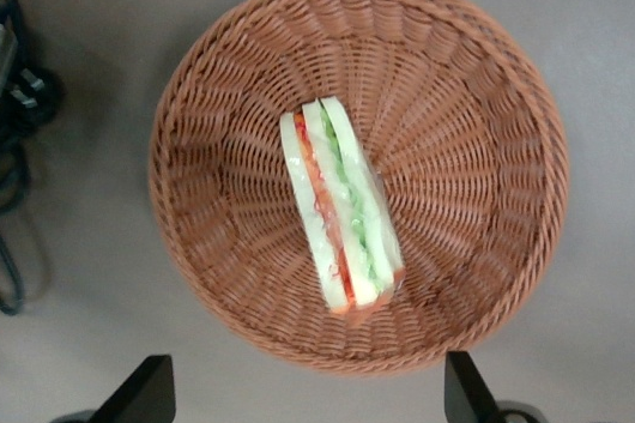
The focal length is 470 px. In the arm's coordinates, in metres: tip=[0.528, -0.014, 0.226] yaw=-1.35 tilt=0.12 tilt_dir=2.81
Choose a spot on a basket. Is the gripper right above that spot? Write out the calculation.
Basket: pixel (488, 126)
Where the gripper would land: (360, 243)
Gap right in the image ≈ 0.090 m
Gap up in the image ≈ 0.058 m
Image right, in the arm's axes = (cos(yaw), sin(yaw)) = (cos(-1.35), sin(-1.35)) = (0.219, -0.976)
Image up, in the arm's axes = (-sin(yaw), cos(yaw)) = (0.976, 0.219)
Move = gap right × image right + gap up × image up = 0.090 × (0.219, -0.976) + 0.058 × (0.976, 0.219) = (0.076, -0.075) m
New position = tip + move = (0.528, -0.014) + (0.076, -0.075) = (0.604, -0.089) m
Length of the move = √(0.076² + (-0.075)²) = 0.107 m
Lined up (within 0.02 m)? 0.107 ≥ 0.02, so no
